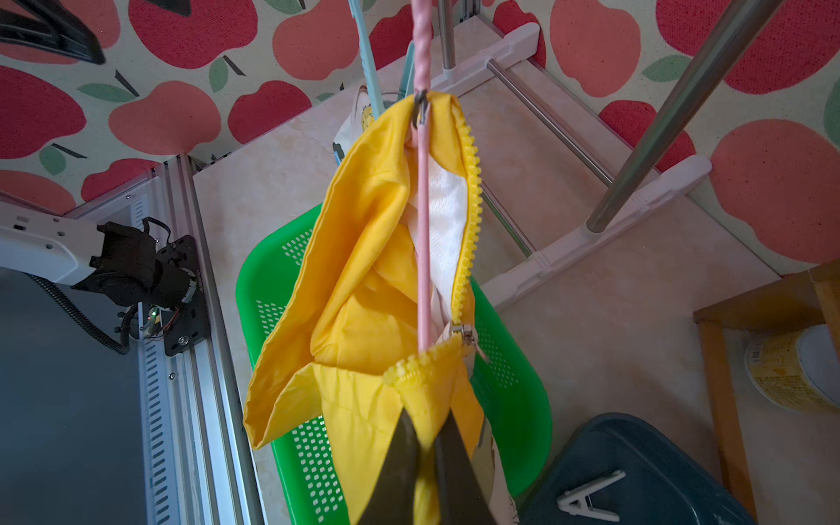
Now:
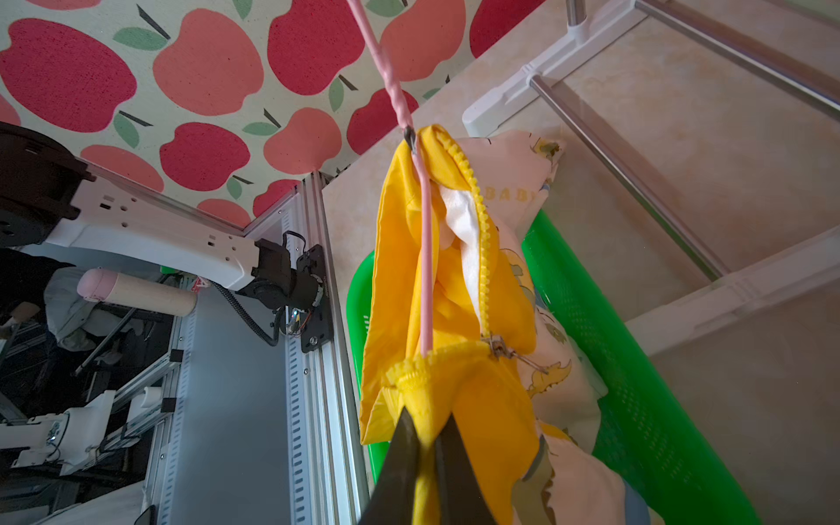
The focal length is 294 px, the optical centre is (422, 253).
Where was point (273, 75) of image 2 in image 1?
[134, 35]
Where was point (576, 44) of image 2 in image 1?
[448, 84]
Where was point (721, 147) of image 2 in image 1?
[534, 173]
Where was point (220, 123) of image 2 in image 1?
[41, 73]
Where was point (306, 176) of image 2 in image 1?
[169, 159]
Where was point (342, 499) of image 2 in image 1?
[224, 501]
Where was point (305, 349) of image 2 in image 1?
[170, 352]
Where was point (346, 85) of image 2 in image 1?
[231, 68]
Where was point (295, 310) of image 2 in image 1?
[156, 309]
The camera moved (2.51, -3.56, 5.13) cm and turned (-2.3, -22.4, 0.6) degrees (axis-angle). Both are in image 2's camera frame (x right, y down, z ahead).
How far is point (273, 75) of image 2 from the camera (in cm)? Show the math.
Match in image 1: (134, 35)
Lens distortion: small, but non-square pixels can throw off triangulation
Depth ≈ 55.5 cm
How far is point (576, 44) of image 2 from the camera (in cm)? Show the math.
Match in image 1: (448, 84)
Lens distortion: small, but non-square pixels can throw off triangulation
Depth ≈ 42.6 cm
